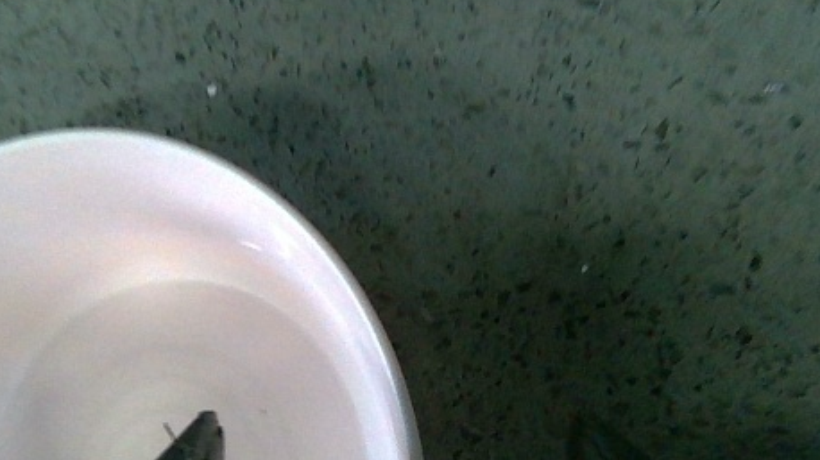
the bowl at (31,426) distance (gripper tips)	9 centimeters
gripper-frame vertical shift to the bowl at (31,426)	down 3 centimeters
